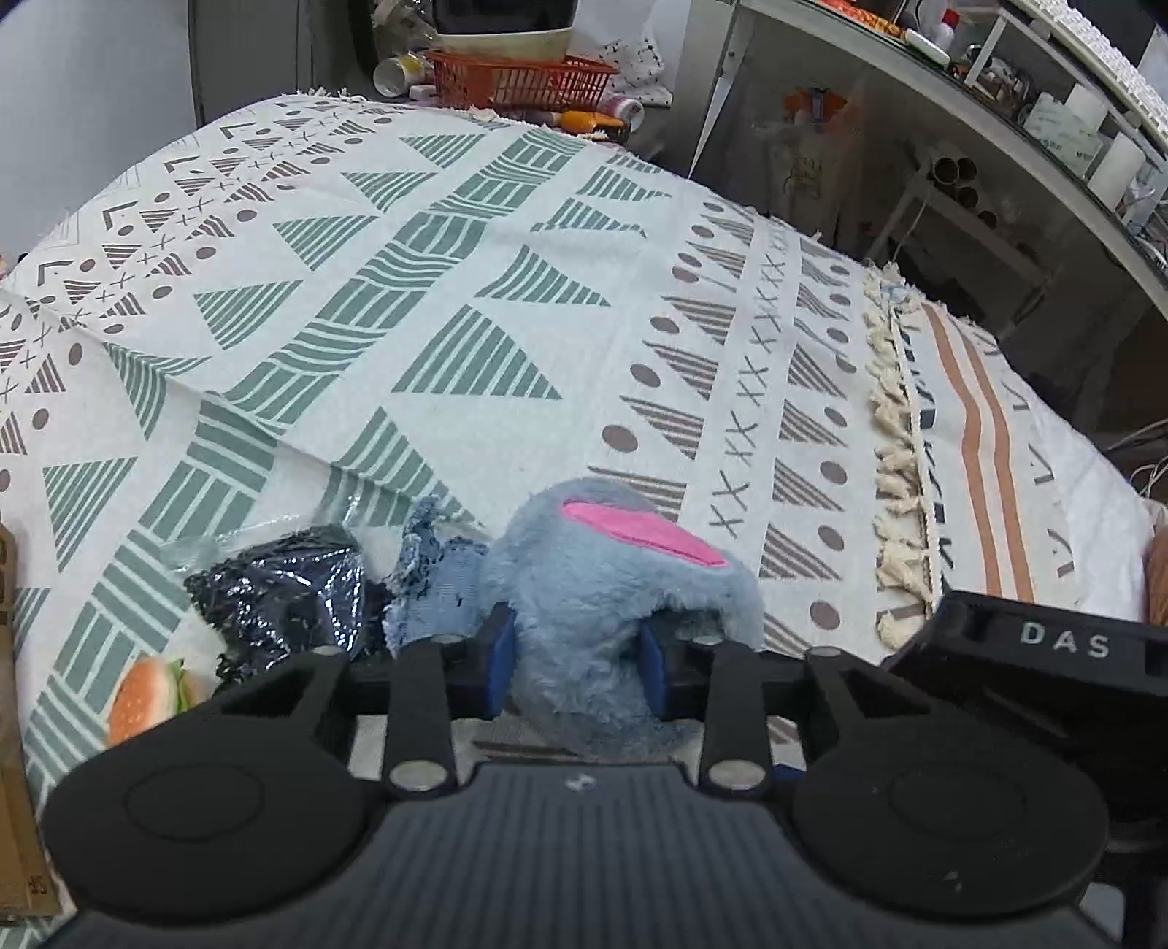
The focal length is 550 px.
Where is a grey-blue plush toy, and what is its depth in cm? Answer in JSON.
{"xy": [585, 558], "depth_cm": 13.2}
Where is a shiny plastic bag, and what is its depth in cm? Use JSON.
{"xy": [293, 594], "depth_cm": 15.4}
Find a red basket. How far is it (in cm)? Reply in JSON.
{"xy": [468, 80], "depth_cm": 43.0}
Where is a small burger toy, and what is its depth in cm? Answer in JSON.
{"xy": [155, 690], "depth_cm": 12.1}
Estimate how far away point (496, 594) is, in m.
0.137
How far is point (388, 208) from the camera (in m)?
0.334
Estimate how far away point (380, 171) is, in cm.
36.2
